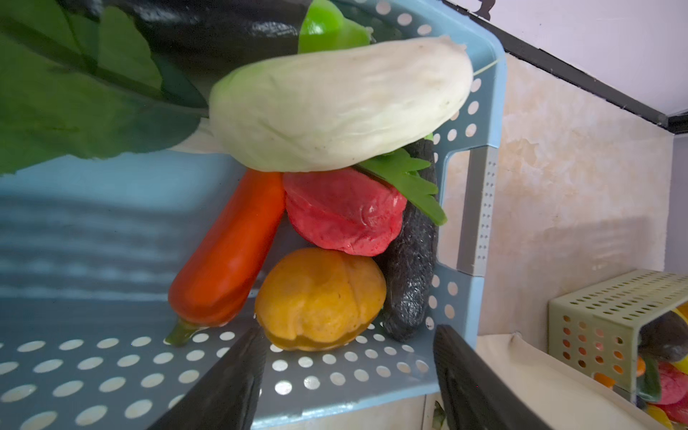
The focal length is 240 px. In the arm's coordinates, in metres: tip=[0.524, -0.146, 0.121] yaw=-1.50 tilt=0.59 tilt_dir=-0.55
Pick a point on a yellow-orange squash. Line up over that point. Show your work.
Yellow-orange squash: pixel (320, 297)
Going straight down, the gripper lands at: (319, 306)
Error right in the image ≈ 0.001 m
Error up in the image ≈ 0.003 m
Image right, in the arm's axes = (cos(yaw), sin(yaw)) = (cos(-1.50), sin(-1.50)) = (0.071, -0.997)
Image up, in the arm's axes = (-sin(yaw), cos(yaw)) = (0.997, 0.071)
Move = error right × image right + error up × image up = 0.001 × (0.071, -0.997) + 0.003 × (0.997, 0.071) = (0.003, -0.001) m
New position = tip + move = (0.524, -0.146) + (0.003, -0.001) = (0.527, -0.147) m
Distance to move = √(0.003² + (-0.001)²) = 0.003 m
Already lined up (within 0.02 m)? 0.003 < 0.02, so yes
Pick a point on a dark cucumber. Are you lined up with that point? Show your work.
Dark cucumber: pixel (409, 268)
Going straight down, the gripper lands at: (319, 306)
Error right in the image ≈ 0.069 m
Error up in the image ≈ 0.010 m
Image right, in the arm's axes = (cos(yaw), sin(yaw)) = (cos(-1.50), sin(-1.50)) = (0.071, -0.997)
Image up, in the arm's axes = (-sin(yaw), cos(yaw)) = (0.997, 0.071)
Move = error right × image right + error up × image up = 0.069 × (0.071, -0.997) + 0.010 × (0.997, 0.071) = (0.015, -0.068) m
New position = tip + move = (0.524, -0.146) + (0.015, -0.068) = (0.539, -0.214) m
Distance to move = √(0.015² + (-0.068)²) = 0.070 m
Lined up (within 0.02 m)? 0.070 ≥ 0.02, so no
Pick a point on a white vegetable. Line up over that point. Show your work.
White vegetable: pixel (335, 108)
Going straight down, the gripper lands at: (319, 306)
Error right in the image ≈ -0.004 m
Error up in the image ≈ 0.085 m
Image right, in the arm's axes = (cos(yaw), sin(yaw)) = (cos(-1.50), sin(-1.50)) = (0.071, -0.997)
Image up, in the arm's axes = (-sin(yaw), cos(yaw)) = (0.997, 0.071)
Move = error right × image right + error up × image up = -0.004 × (0.071, -0.997) + 0.085 × (0.997, 0.071) = (0.084, 0.010) m
New position = tip + move = (0.524, -0.146) + (0.084, 0.010) = (0.608, -0.136) m
Distance to move = √(0.084² + 0.010²) = 0.085 m
Already lined up (within 0.02 m)? 0.085 ≥ 0.02, so no
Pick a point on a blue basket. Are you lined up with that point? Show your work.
Blue basket: pixel (335, 402)
Going straight down, the gripper lands at: (319, 306)
Error right in the image ≈ 0.006 m
Error up in the image ≈ -0.044 m
Image right, in the arm's axes = (cos(yaw), sin(yaw)) = (cos(-1.50), sin(-1.50)) = (0.071, -0.997)
Image up, in the arm's axes = (-sin(yaw), cos(yaw)) = (0.997, 0.071)
Move = error right × image right + error up × image up = 0.006 × (0.071, -0.997) + (-0.044) × (0.997, 0.071) = (-0.043, -0.009) m
New position = tip + move = (0.524, -0.146) + (-0.043, -0.009) = (0.481, -0.155) m
Distance to move = √((-0.043)² + (-0.009)²) = 0.044 m
Lined up (within 0.02 m)? 0.044 ≥ 0.02, so no
